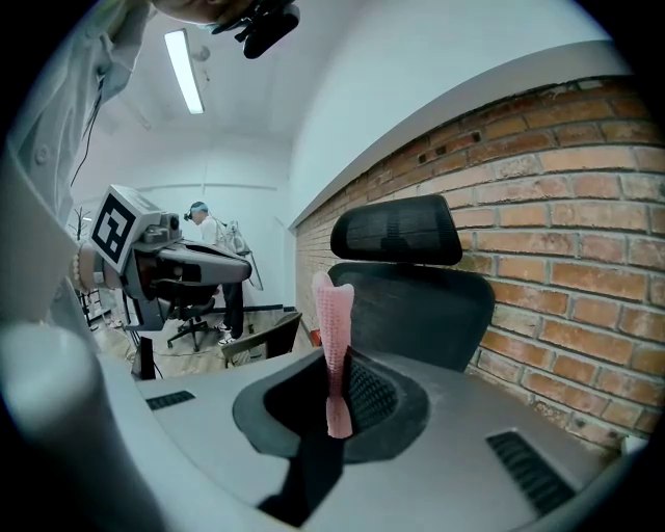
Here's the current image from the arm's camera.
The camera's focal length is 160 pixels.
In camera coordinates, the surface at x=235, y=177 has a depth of 88.5 inches.
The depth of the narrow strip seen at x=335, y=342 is 3.5 inches.
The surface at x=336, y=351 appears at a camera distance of 3.5 inches.
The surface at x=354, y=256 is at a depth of 20.1 inches.
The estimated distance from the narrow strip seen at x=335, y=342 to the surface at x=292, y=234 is 108.3 inches.
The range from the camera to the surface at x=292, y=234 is 104.5 inches.
